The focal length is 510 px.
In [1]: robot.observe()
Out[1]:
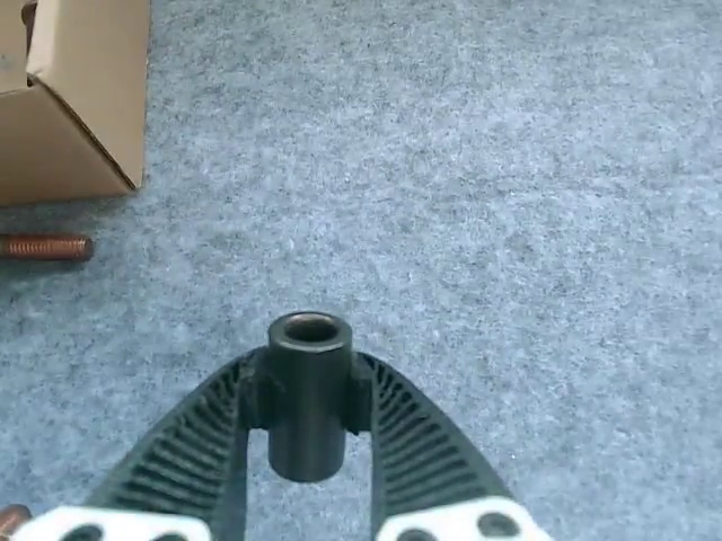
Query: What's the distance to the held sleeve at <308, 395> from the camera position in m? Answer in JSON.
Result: {"result_m": 0.109}
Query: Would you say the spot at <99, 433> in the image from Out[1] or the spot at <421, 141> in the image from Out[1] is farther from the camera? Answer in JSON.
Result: {"result": "spot at <421, 141> in the image from Out[1]"}
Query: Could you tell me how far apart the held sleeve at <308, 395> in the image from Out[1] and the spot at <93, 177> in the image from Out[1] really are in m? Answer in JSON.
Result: {"result_m": 0.130}
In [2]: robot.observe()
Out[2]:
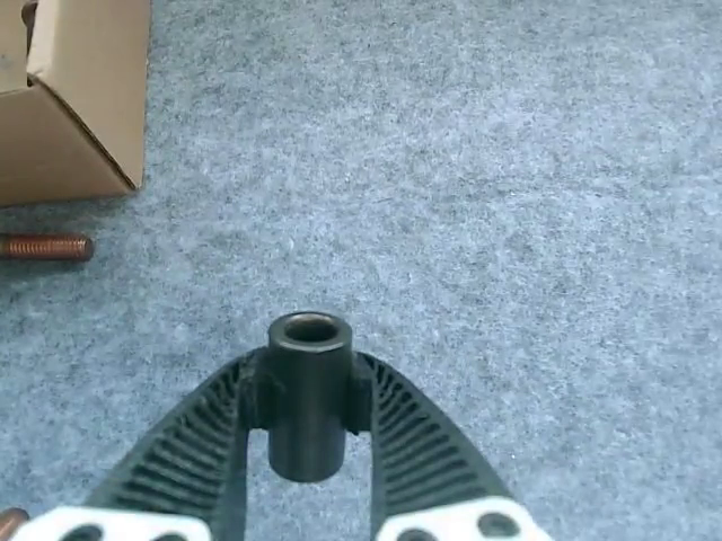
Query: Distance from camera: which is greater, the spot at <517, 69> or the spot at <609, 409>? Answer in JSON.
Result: {"result": "spot at <517, 69>"}
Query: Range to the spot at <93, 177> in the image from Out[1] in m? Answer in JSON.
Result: {"result_m": 0.188}
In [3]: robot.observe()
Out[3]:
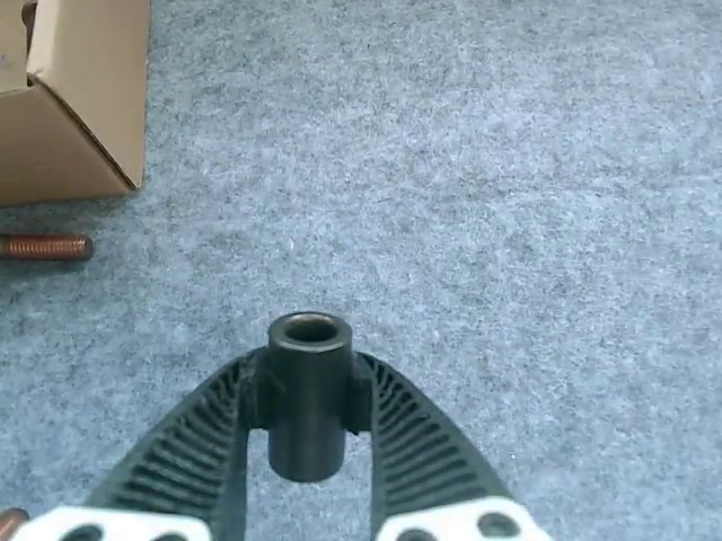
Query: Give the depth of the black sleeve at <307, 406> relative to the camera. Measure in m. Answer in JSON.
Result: {"result_m": 0.109}
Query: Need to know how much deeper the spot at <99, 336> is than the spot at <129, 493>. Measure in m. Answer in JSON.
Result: {"result_m": 0.101}
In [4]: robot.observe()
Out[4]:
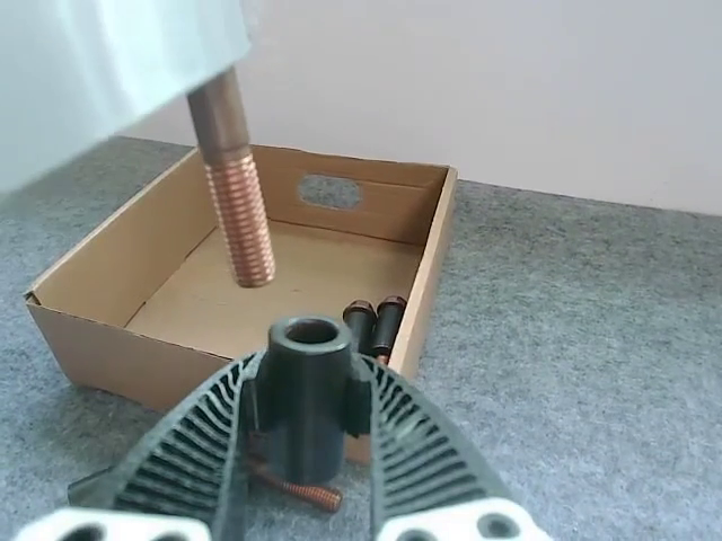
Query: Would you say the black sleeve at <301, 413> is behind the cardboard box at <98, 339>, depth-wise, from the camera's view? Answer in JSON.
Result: {"result": false}
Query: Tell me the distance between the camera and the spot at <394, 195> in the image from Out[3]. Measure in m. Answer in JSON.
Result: {"result_m": 0.196}
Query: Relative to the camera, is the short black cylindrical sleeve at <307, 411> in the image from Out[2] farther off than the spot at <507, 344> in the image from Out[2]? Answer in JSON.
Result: {"result": false}
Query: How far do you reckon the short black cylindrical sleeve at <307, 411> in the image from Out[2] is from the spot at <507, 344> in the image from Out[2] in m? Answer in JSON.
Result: {"result_m": 0.090}
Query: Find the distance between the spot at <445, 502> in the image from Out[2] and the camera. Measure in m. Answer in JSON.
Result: {"result_m": 0.081}
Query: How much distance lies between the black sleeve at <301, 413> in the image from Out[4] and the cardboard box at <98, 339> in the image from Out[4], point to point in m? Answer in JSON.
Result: {"result_m": 0.175}
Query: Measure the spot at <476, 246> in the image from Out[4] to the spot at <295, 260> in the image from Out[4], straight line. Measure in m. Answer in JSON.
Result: {"result_m": 0.133}
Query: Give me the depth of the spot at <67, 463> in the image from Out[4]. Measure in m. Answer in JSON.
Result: {"result_m": 0.256}
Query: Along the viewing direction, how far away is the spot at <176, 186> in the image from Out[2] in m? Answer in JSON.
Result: {"result_m": 0.200}
